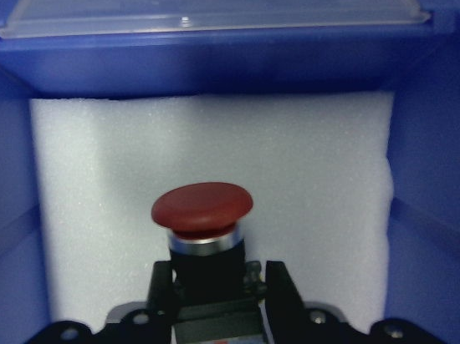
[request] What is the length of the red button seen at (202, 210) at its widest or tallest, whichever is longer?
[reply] Approximately 0.040 meters.
